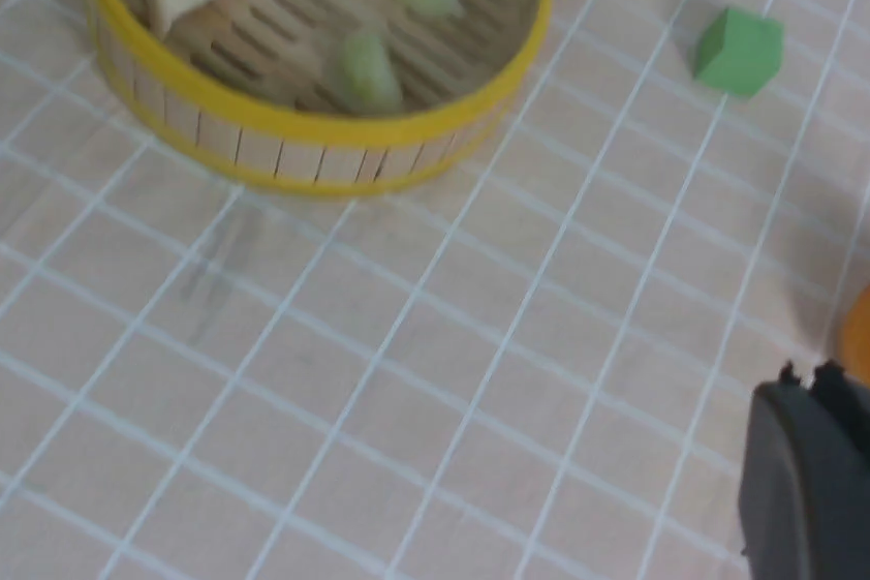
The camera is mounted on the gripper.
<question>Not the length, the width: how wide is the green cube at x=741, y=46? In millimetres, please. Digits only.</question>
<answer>47</answer>
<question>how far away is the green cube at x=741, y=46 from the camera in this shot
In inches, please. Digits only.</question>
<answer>20.3</answer>
